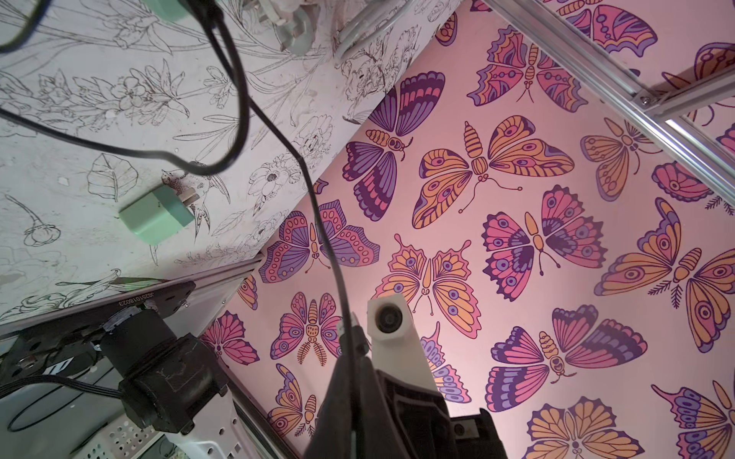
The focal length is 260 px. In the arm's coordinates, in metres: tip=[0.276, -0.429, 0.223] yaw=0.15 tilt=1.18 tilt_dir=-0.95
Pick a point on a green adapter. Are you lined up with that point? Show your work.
Green adapter: pixel (157, 215)
Where the gripper would land if lowered straight down: (9, 14)
Offset right in the picture ~ -0.064 m (measured parallel to the ground, though from here the point appears right of the landing spot)
Offset up in the picture ~ -0.129 m
Picture right, in the arm's axes = (cos(yaw), sin(yaw)) = (cos(0.15), sin(0.15)) = (0.989, 0.149)
Picture up, in the arm's axes = (-sin(yaw), cos(yaw)) = (-0.149, 0.989)
Move = offset right * picture right + offset up * picture up = -0.064 * (0.989, 0.149) + (-0.129) * (-0.149, 0.989) = (-0.044, -0.137) m
New position = tip + move = (0.276, -0.429) + (-0.044, -0.137) = (0.232, -0.566) m
Distance to move = sqrt((-0.044)**2 + (-0.137)**2) = 0.144 m
Lined up (within 0.02 m)? 0.144 >= 0.02, so no
